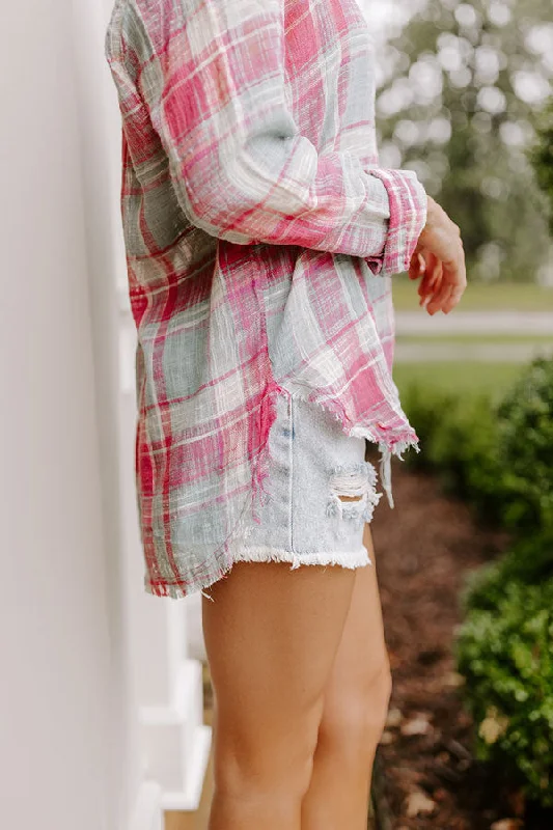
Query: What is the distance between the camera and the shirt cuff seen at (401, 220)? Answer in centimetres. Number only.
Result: 144.3
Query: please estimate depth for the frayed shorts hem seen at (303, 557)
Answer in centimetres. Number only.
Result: 142.9
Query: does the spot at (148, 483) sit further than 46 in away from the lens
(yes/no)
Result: Yes.
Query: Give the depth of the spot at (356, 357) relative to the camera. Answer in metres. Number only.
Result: 1.467
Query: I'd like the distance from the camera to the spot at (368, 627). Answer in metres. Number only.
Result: 1.717
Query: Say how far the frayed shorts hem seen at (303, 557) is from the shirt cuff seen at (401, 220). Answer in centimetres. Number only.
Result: 38.2
